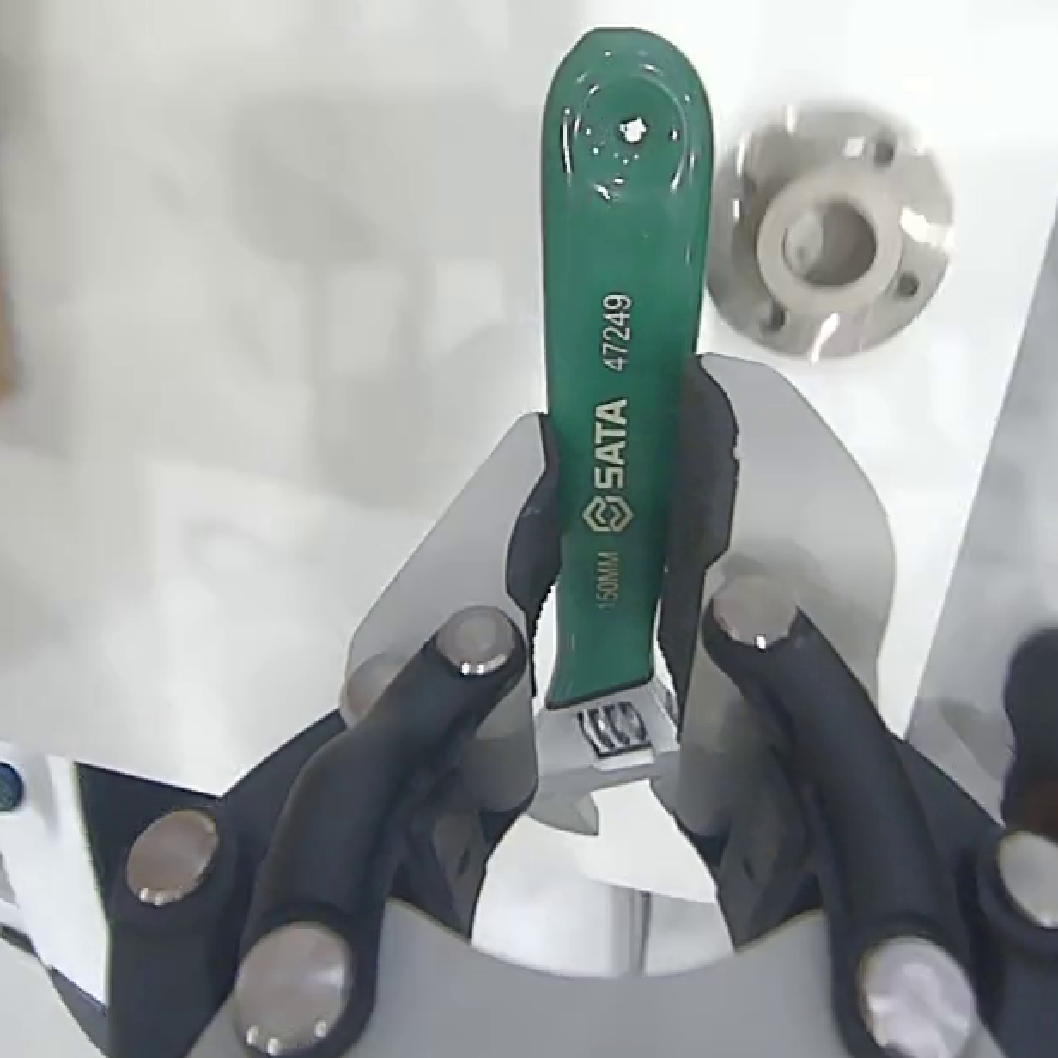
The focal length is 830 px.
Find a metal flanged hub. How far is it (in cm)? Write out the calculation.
Pixel: (835, 213)
Endpoints: (820, 357), (843, 107)
Span in the image = √((843 − 820)² + (357 − 107)²) = 251 px
True span ≈ 5.5 cm
Depth = focal length × true span / span in the image = 830 × 5.5 / 251 = 18.2 cm
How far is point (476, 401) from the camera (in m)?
0.22
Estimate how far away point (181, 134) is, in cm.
20.8
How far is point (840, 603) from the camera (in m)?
0.10
